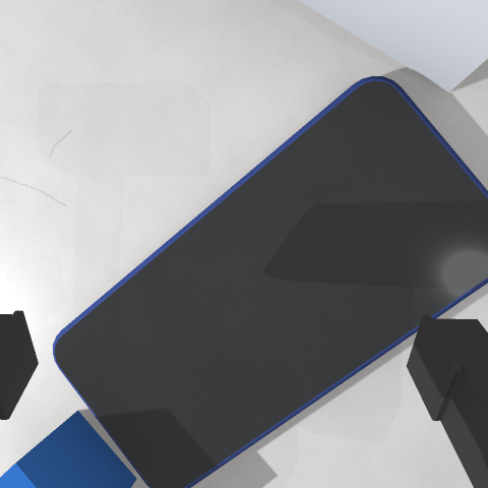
- Say the move that gets the fingers lined up with the spot at 306,57. Report lengths in m. Roughly is fine. Number only. Use signs: + is right and up.
= (0.03, 0.06)
- gripper to the phone: go left or go right?
= right
- how far till the fingertips are even with the phone
Report lengths in m. Roughly is fine. Number only.
= 0.03
- Which is closer to your fingertips, the spot at 155,406 or the spot at 114,148?
= spot at 155,406
- How far past the fingertips, in the pointing direction, is the spot at 306,57, in m? Roughly is fine. Number only.
= 0.07
